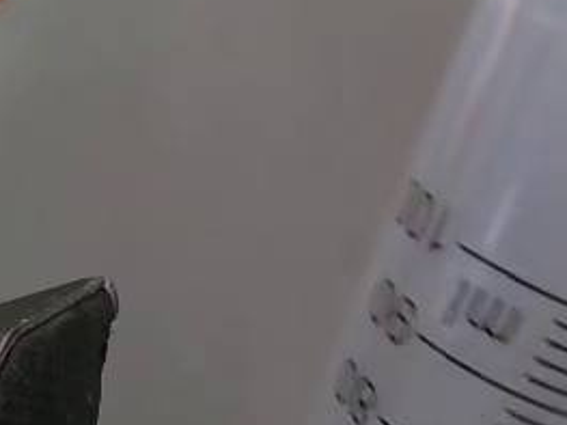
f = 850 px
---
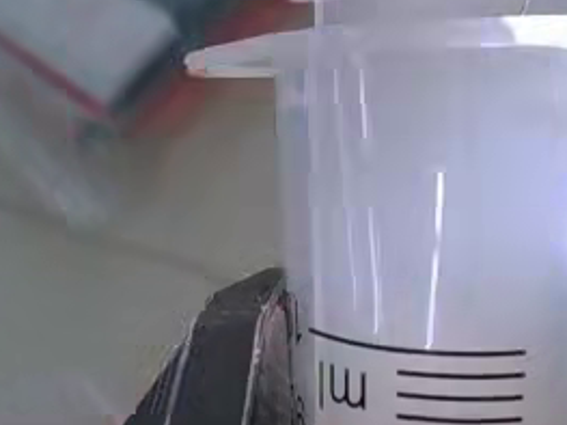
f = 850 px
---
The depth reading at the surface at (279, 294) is 3.6 inches.
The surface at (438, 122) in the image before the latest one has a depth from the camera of 3.4 inches.
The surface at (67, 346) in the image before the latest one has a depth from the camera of 3.4 inches.
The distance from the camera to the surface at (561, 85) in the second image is 3.0 inches.
